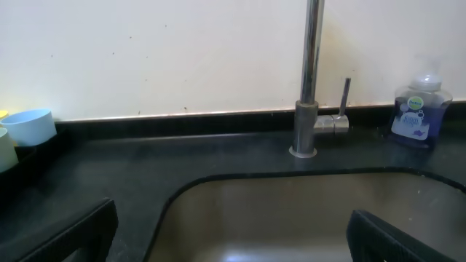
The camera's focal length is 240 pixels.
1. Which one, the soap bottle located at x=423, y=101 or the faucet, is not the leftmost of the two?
The soap bottle.
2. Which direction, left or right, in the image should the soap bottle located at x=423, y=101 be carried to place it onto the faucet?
Left.
